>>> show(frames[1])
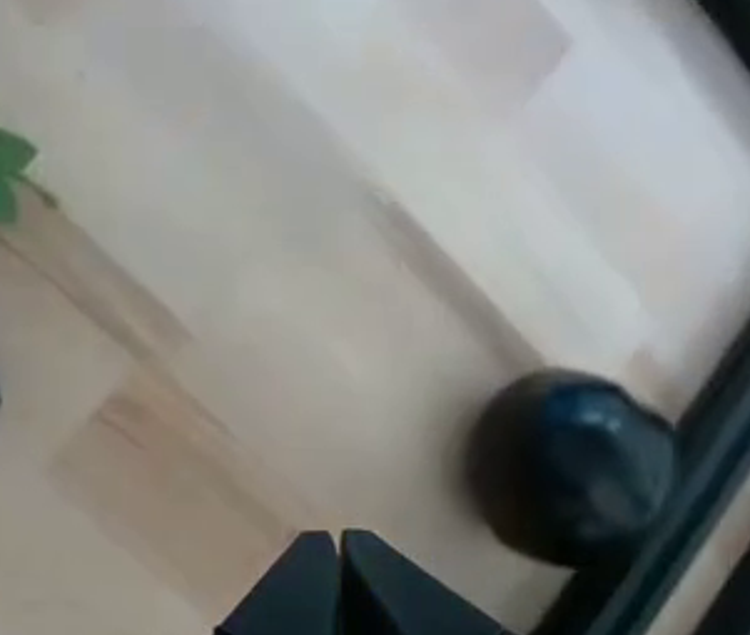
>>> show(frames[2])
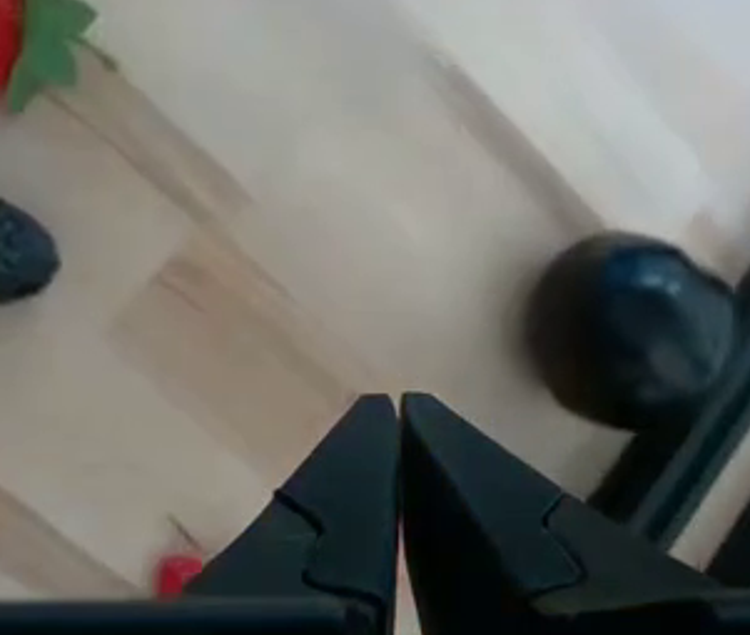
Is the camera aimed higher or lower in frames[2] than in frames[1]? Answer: lower
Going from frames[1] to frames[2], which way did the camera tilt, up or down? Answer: down
